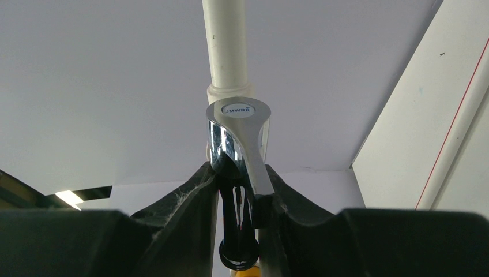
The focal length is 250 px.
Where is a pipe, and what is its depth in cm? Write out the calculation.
Pixel: (224, 40)
Endpoints: (208, 51), (246, 49)
Span in pixels = sqrt((246 - 208)^2 + (51 - 49)^2) = 38 px
True span: about 2.5 cm
Distance from the camera = focal length * true span / span in pixels = 250 * 2.5 / 38 = 16.4 cm
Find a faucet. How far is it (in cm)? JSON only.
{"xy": [238, 135], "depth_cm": 11.2}
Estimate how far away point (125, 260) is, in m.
0.04
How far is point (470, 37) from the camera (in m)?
0.40
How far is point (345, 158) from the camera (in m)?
0.90
